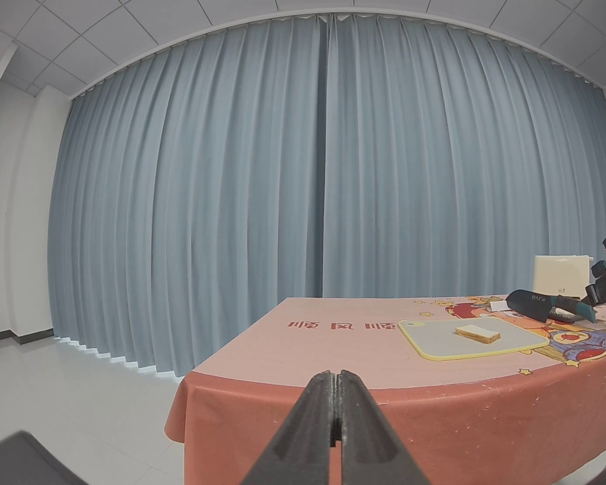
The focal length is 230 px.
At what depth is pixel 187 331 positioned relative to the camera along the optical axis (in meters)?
1.433

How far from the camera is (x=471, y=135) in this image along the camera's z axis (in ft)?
3.895

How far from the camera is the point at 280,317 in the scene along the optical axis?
1.780 ft

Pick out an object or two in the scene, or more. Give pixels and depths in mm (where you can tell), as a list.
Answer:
- floor (84, 397)
- full-height grey-blue curtain (328, 161): 1292 mm

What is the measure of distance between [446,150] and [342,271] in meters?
1.005

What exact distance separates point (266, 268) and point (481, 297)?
110.8 centimetres

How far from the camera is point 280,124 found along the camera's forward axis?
1.369m

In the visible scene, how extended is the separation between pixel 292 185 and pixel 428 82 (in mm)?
1217

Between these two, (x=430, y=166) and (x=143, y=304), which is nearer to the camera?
(x=430, y=166)

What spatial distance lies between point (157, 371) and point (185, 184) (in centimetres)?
139.7

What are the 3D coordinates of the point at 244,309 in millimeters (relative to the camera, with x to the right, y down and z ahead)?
(-364, 407, 1354)

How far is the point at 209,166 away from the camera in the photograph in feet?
4.868

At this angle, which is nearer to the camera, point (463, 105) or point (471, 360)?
point (471, 360)

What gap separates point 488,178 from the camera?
115.1 centimetres

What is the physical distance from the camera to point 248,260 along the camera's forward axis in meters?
1.377

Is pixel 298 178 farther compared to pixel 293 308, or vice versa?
pixel 298 178

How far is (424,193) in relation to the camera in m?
1.222

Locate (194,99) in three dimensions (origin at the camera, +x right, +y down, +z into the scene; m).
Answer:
(-0.857, -1.110, 1.548)
